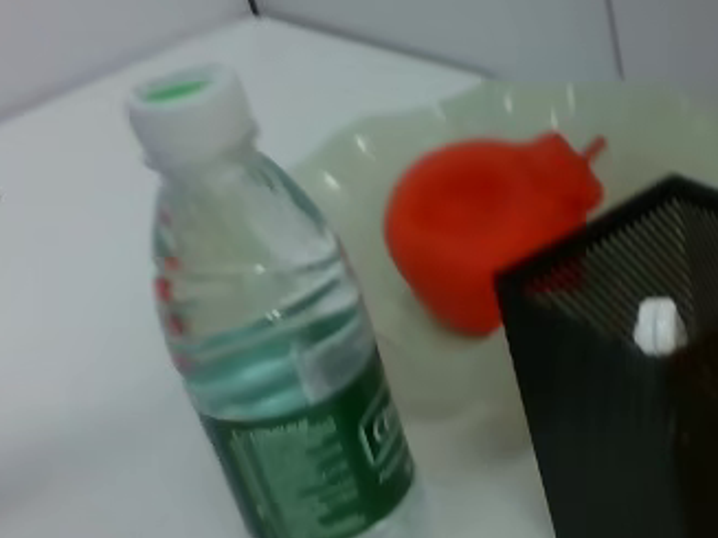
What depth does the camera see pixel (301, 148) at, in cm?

77.4 cm.

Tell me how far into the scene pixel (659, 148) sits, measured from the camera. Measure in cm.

56.5 cm.

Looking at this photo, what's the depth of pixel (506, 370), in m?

0.485 m.

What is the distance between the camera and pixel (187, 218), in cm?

38.0 cm.

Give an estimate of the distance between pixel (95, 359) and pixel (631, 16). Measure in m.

0.307 m.

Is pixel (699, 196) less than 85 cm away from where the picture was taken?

Yes.

